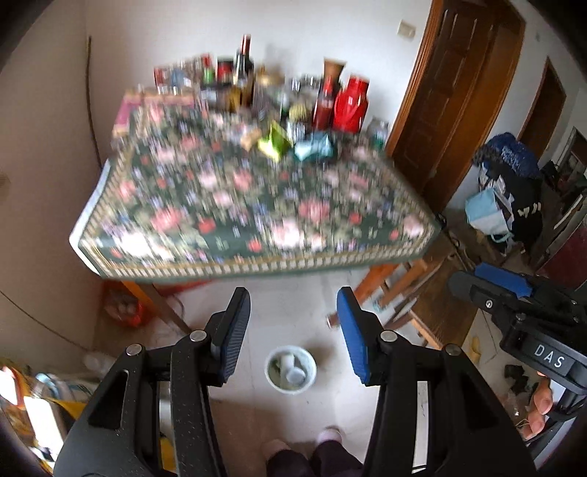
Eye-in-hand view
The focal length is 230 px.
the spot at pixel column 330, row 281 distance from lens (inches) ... 45.0
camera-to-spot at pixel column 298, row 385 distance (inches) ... 27.9
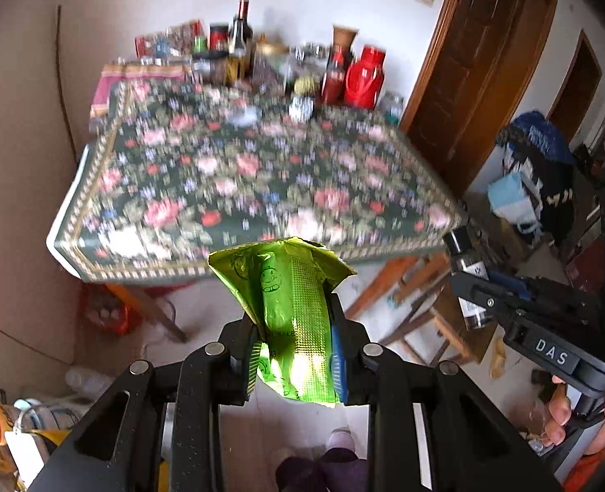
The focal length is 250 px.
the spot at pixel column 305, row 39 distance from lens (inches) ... 27.4
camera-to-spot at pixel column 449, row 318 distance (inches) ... 24.2
